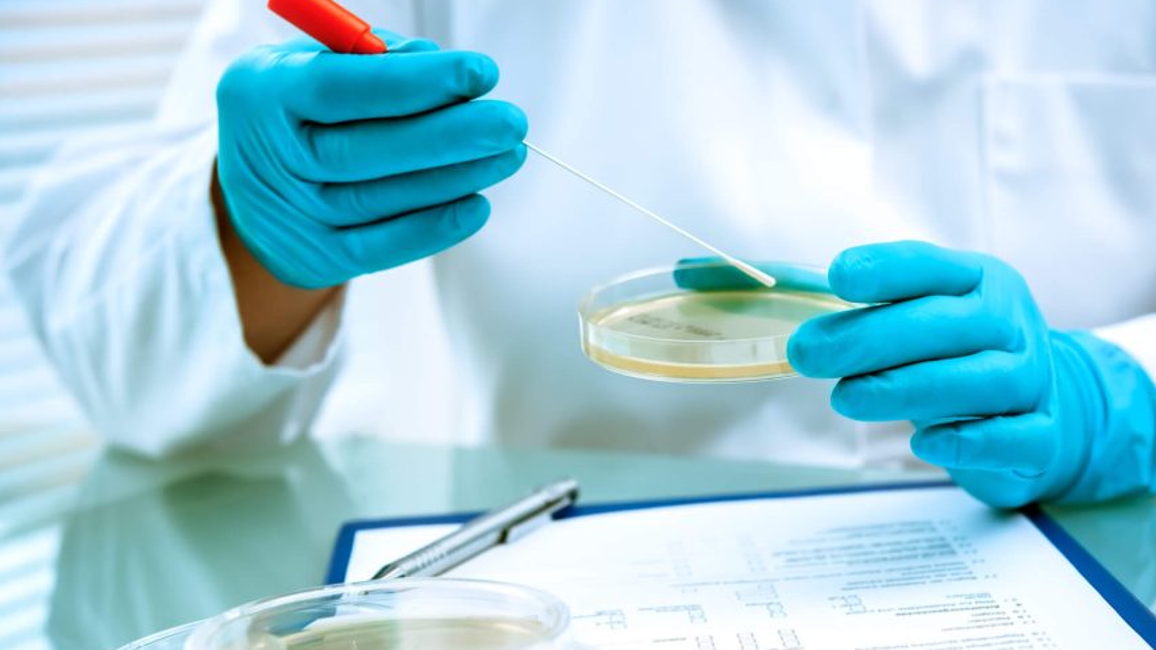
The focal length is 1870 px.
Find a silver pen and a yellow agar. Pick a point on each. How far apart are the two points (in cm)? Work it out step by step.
Silver pen: pixel (482, 533), depth ~ 56.4 cm
Yellow agar: pixel (704, 333), depth ~ 55.2 cm
Gap across the image ~ 8.9 cm
Depth gap = 56.4 - 55.2 = 1.2 cm
Total distance = sqrt(gap across the image**2 + depth gap**2) = sqrt(8.9**2 + 1.2**2) = 9.0 cm
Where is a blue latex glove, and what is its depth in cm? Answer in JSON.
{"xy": [983, 377], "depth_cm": 55.4}
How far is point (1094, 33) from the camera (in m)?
0.72
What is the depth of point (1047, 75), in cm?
71.7
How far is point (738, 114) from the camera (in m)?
0.71
